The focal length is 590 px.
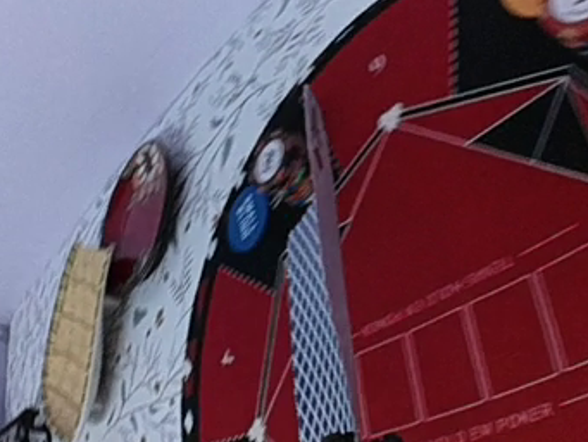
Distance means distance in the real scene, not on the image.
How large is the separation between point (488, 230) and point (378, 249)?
0.070 m

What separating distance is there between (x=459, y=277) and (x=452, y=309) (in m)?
0.016

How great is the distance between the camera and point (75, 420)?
553 mm

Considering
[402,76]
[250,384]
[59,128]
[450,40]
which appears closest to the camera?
[450,40]

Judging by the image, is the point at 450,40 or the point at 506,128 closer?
the point at 506,128

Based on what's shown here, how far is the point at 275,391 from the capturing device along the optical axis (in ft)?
1.144

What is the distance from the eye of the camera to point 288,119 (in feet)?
1.355

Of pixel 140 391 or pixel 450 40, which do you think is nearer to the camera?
pixel 450 40

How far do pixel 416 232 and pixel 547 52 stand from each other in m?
0.110

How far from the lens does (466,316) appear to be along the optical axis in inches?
10.06

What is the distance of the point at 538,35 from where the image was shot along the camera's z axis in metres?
0.257

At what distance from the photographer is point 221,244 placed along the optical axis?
1.445 feet

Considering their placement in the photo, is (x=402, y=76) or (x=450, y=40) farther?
(x=402, y=76)

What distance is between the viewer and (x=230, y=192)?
45.2 cm

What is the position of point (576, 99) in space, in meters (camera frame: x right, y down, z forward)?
(0.124, -0.052, 0.234)

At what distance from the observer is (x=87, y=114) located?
1.995 feet

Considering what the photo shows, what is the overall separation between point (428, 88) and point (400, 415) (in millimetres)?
172

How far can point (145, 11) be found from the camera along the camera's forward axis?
1.655 ft

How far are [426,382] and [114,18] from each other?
1.386 feet

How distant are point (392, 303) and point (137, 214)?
35.8 cm

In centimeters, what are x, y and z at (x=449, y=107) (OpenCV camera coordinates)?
(8.1, -5.8, 29.5)

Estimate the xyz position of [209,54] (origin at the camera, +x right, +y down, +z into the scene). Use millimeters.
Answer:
(-85, -161, 558)

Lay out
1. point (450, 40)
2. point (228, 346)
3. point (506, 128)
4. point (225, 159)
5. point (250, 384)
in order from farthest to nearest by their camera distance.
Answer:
point (225, 159)
point (228, 346)
point (250, 384)
point (450, 40)
point (506, 128)
